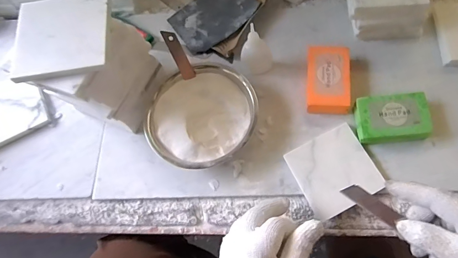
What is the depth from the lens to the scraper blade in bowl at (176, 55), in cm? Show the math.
Edge pixels: (165, 30), (191, 79)
Physical span across the view ≈ 7.5 cm
Span in the image = √((191 - 165)² + (79 - 30)²) = 55 px
Focal length ≈ 330 px
Distance = focal length · physical span / span in the image = 330 · 7.5 / 55 = 45.0 cm
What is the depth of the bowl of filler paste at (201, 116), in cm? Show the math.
Edge pixels: (147, 116), (257, 116)
Physical span across the view ≈ 15.4 cm
Span in the image = 257 - 147 = 110 px
Distance = focal length · physical span / span in the image = 330 · 15.4 / 110 = 46.2 cm
